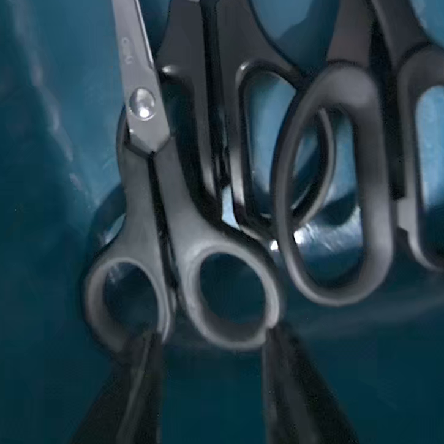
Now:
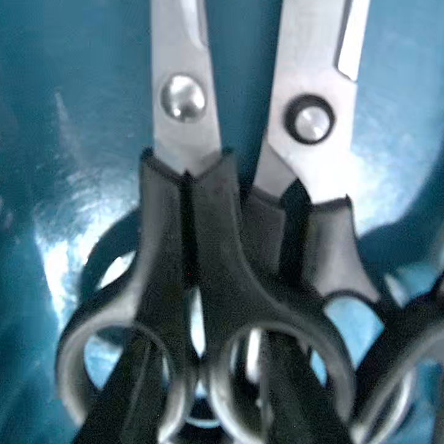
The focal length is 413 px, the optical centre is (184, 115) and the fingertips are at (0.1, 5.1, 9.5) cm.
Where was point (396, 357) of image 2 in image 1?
[301, 101]
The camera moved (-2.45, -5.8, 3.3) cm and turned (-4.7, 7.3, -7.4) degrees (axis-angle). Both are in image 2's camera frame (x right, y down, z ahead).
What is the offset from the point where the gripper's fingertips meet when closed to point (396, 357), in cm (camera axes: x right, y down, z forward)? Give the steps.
Match in image 1: (301, 101)
Lens distortion: small
Corrected for the turn = (301, 101) rotated by (4.7, -7.3, 7.4) degrees = (249, 79)
Shift in y = 79 - 357 = -278 px
Pixels from centre = 79 - 115 = -36 px
Depth = (focal length * move down - pixels from centre * move ahead) / shift = (413 * (-5.8) - (-36) * 3.3) / (-278) = (-2395.4 - (-118.8)) / (-278) = -2276.6 / (-278) = 8.2 cm
Right of the camera: about 4.2 cm
Down from the camera: about 4.5 cm
From the fingertips = (right, down, depth) - fingertips = (4.2, 4.5, 8.2) - (0.1, 5.1, 9.5) = (4.1, -0.6, -1.3) cm
Between the fingers? maybe
